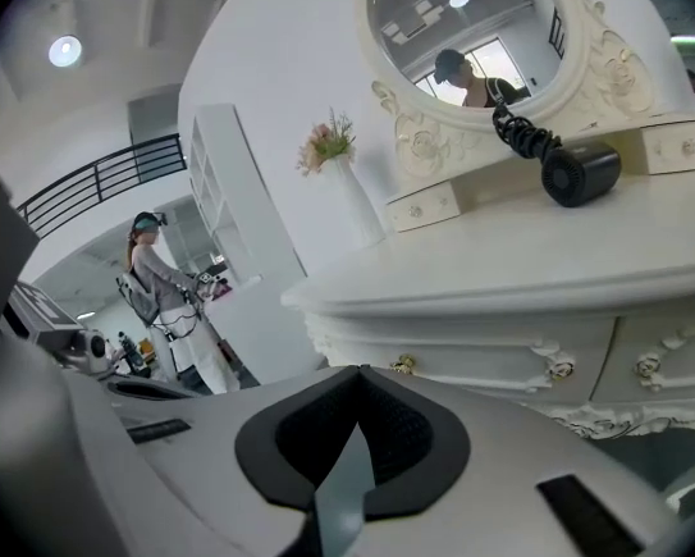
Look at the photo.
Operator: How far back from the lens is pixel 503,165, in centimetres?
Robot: 28.0 cm
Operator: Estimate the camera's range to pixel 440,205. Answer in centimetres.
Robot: 35.8 cm
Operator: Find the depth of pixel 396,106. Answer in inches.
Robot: 15.2 in
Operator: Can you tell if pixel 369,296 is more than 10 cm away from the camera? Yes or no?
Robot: Yes
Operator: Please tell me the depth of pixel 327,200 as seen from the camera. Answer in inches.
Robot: 29.9 in
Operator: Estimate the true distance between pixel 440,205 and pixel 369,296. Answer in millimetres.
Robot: 288 mm
